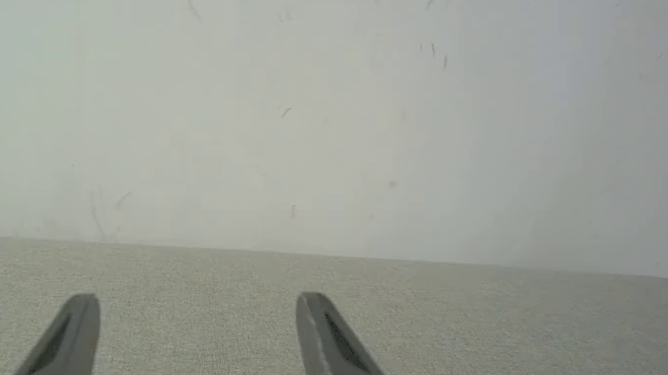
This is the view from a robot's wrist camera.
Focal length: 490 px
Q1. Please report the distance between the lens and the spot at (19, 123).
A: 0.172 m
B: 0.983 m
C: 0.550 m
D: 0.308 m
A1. C

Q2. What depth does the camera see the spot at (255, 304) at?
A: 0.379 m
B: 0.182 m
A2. A

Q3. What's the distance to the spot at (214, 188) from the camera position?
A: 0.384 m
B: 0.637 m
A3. B

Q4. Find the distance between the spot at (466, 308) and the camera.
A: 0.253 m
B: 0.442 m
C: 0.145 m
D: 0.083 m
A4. B

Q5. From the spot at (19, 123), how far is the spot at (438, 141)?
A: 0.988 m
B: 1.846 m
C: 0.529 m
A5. C

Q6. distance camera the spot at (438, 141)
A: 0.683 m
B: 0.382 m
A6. A

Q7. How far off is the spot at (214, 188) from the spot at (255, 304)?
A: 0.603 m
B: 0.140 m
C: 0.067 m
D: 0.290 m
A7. D

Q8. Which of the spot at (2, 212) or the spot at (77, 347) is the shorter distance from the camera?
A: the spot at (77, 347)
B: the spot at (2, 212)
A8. A

